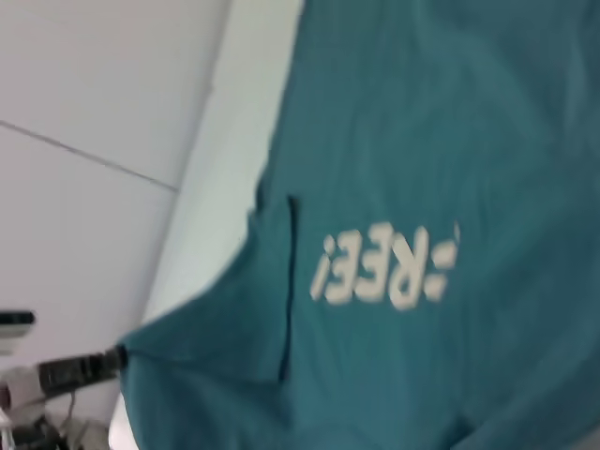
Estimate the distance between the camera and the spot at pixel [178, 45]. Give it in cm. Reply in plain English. It's about 105.1cm away.
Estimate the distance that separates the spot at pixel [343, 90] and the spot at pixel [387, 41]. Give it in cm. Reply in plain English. It's about 6.8cm.
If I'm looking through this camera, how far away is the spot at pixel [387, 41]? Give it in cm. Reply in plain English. 49.9cm or so.
